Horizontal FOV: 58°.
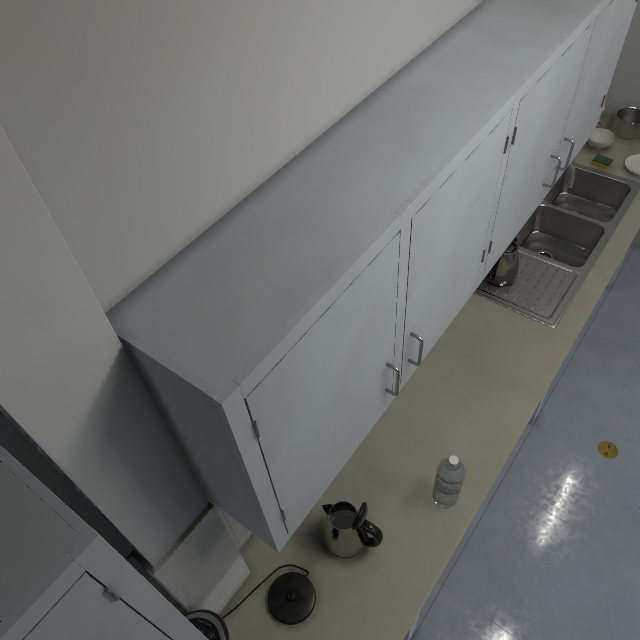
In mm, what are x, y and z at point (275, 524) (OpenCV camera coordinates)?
(-101, 466, 1311)

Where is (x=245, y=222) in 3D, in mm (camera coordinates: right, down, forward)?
(-149, -195, 1154)

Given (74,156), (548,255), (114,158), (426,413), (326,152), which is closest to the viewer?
(74,156)

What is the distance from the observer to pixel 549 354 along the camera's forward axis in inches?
96.12

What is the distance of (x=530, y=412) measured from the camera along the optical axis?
227.3 cm

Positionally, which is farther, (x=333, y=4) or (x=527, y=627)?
(x=527, y=627)

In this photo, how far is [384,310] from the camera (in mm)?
1290

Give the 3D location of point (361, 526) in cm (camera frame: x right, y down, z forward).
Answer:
(13.2, 65.6, 182.8)

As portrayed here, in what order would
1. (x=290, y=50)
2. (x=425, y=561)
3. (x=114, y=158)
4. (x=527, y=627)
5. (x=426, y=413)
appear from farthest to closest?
(x=527, y=627) > (x=426, y=413) > (x=425, y=561) > (x=290, y=50) > (x=114, y=158)

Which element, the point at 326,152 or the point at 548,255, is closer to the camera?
the point at 326,152

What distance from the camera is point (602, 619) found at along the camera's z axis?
2.554 m

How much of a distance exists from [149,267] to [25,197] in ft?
1.152

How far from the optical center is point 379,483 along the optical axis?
6.986 feet

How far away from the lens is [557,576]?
2.679 metres

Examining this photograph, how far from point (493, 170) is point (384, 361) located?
57.9 centimetres

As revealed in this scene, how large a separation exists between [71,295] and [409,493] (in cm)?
157.6

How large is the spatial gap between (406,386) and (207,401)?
61.93 inches

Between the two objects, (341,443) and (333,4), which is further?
(341,443)

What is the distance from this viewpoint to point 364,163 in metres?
1.252

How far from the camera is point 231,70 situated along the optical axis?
40.23 inches

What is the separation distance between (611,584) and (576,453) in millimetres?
655

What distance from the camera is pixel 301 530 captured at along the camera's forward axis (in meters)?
2.039

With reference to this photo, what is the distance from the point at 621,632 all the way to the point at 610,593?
0.521 ft
